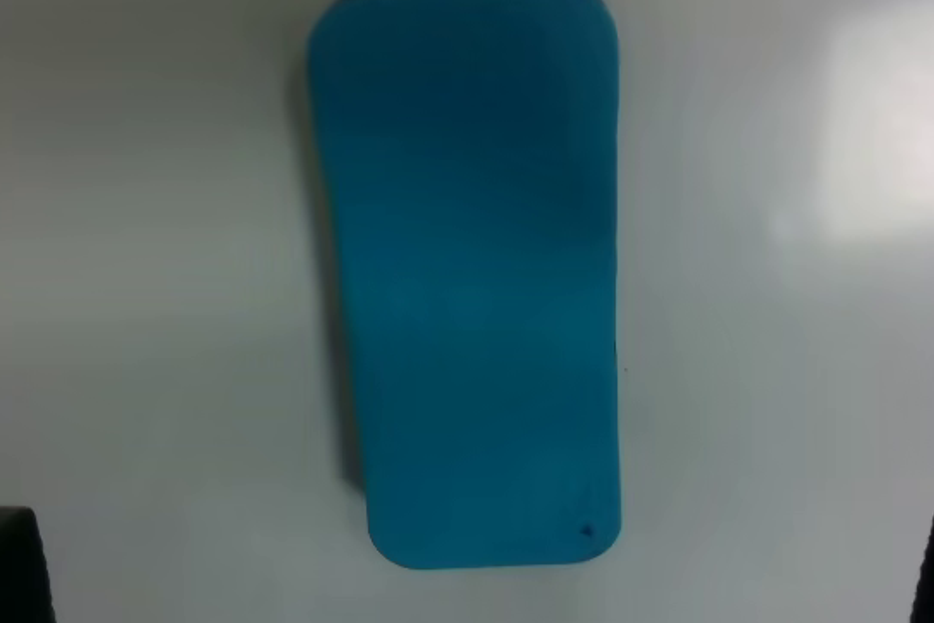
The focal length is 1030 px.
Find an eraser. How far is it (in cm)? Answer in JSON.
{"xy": [468, 274], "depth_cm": 18.6}
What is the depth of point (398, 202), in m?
0.181
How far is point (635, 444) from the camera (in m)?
0.221
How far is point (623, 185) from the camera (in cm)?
19.8
